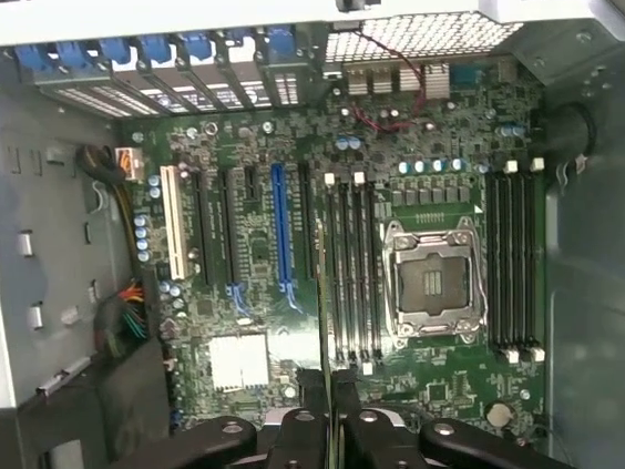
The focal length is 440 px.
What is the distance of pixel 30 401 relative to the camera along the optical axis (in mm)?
213

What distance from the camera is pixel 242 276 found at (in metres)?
0.35

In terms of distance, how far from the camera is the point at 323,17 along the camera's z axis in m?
0.19

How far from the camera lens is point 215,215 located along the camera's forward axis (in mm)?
343

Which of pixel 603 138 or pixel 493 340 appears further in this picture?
pixel 493 340

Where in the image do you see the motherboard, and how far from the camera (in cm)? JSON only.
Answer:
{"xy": [256, 246], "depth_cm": 34.5}

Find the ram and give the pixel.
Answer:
(334, 450)

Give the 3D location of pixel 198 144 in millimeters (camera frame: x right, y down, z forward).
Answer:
(-88, -69, 339)

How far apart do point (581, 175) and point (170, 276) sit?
31.2 cm

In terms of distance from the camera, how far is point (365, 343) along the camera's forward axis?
350 millimetres

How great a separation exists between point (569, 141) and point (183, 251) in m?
0.29

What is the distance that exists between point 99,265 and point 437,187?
254mm

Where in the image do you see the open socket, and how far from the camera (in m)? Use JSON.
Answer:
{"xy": [434, 281], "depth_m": 0.347}

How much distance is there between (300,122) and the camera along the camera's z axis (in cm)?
33.9

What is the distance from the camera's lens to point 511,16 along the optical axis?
202 mm

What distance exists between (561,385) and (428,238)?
0.509 ft

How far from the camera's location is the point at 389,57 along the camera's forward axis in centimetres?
29.5

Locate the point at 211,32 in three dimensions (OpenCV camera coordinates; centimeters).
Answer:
(-5.1, -10.2, 22.2)

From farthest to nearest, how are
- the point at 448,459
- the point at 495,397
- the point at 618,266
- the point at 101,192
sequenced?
the point at 495,397 > the point at 101,192 > the point at 618,266 > the point at 448,459

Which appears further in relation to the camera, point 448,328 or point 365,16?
point 448,328
